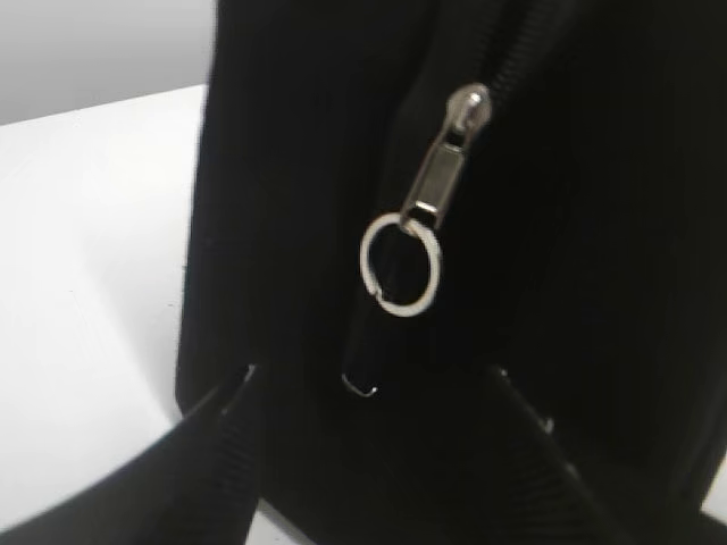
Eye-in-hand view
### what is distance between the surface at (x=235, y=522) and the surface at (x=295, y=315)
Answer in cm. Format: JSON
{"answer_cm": 7.7}

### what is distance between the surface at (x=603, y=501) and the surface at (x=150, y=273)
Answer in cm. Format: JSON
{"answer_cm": 25.4}

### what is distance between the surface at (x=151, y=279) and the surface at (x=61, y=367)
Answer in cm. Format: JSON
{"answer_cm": 6.2}

